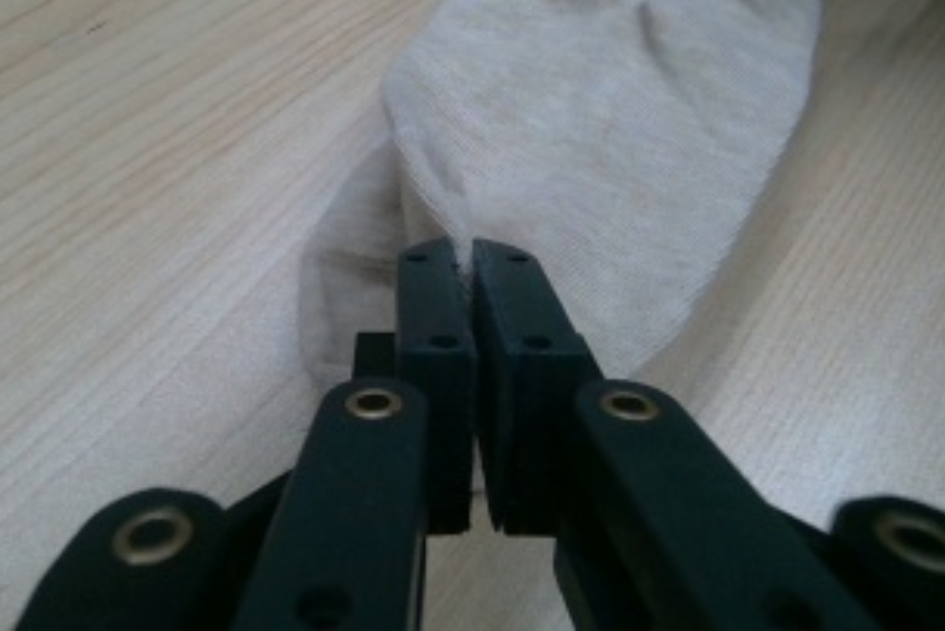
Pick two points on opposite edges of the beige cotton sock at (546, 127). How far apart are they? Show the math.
Physical size ≈ 8.7 cm
Opposite edges: (405, 57), (741, 225)
Size in the image = √((741 − 405)² + (225 − 57)²) = 376 px
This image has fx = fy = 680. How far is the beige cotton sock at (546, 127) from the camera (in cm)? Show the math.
Distance = focal length × physical size / size in the image = 680 × 8.7 / 376 = 15.7 cm
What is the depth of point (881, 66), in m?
0.195
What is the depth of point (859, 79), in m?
0.193
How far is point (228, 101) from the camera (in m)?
0.182
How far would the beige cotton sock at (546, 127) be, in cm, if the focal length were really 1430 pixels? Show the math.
Distance = focal length × physical size / size in the image = 1430 × 8.7 / 376 = 33.1 cm
